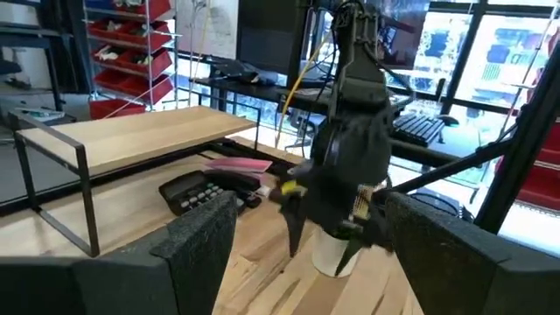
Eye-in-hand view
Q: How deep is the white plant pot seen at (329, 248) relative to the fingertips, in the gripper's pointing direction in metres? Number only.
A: 0.262
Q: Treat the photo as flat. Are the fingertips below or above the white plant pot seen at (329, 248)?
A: above
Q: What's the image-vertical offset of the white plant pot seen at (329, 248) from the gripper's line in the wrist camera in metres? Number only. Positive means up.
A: -0.219
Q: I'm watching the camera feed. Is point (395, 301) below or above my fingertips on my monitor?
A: below
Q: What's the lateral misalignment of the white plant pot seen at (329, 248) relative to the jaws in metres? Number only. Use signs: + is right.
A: 0.060
